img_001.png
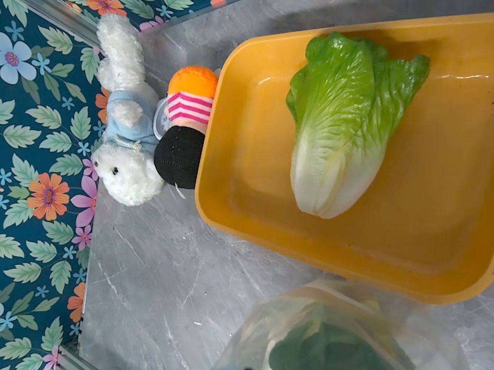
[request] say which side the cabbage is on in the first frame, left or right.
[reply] right
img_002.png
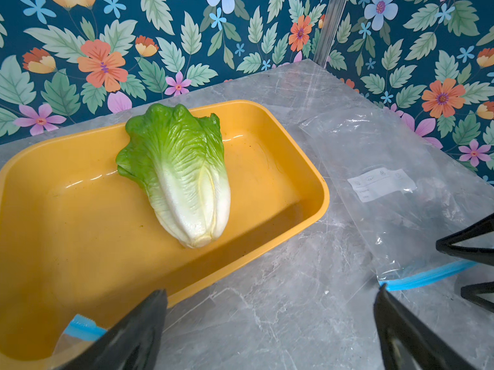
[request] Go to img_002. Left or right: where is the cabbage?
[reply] left
